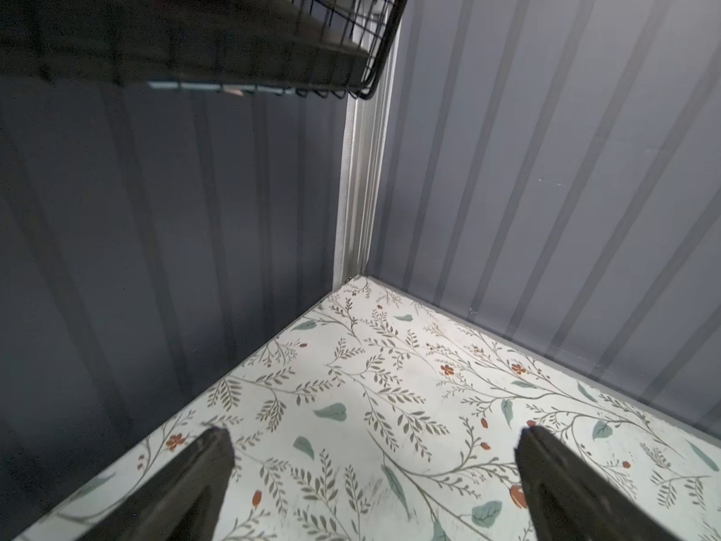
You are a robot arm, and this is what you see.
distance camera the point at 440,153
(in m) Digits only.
0.40
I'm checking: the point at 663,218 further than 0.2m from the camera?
yep
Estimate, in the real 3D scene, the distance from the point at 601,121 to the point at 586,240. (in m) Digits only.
0.12
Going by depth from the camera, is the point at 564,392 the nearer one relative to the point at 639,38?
nope
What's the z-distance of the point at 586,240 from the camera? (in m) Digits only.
0.34
